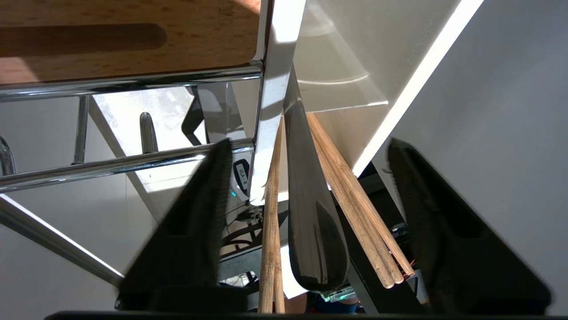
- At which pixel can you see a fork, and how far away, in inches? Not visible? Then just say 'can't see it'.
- can't see it
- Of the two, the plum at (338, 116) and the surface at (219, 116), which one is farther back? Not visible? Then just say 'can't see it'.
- can't see it
